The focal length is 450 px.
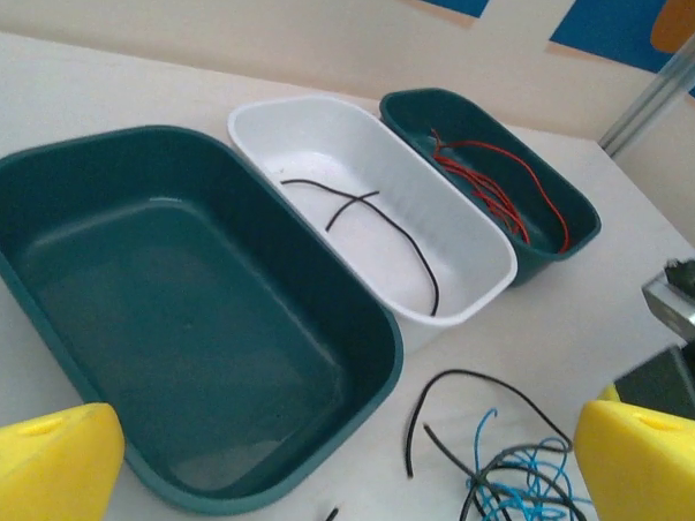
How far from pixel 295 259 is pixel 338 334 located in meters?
0.06

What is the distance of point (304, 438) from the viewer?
27.5 centimetres

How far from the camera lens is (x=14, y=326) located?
0.26 metres

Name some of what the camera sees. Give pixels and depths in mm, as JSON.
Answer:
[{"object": "teal tub", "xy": [143, 270], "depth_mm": 309}]

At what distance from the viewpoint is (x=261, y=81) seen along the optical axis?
20.77 inches

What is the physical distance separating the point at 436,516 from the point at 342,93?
19.04 inches

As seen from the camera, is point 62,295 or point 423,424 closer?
point 62,295

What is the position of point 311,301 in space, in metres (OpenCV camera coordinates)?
(-0.025, 0.029, 0.317)

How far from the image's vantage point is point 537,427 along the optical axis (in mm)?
350

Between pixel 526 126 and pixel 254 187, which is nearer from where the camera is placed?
pixel 254 187

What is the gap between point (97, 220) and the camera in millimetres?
316

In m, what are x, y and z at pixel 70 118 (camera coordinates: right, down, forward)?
(-0.237, -0.122, 0.380)

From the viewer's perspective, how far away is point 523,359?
0.39 m

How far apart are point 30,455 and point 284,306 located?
0.26m

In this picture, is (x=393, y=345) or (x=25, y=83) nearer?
(x=393, y=345)

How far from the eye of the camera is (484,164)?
548 millimetres

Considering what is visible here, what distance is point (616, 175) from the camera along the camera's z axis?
2.397 ft

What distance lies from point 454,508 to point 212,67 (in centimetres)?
49.8
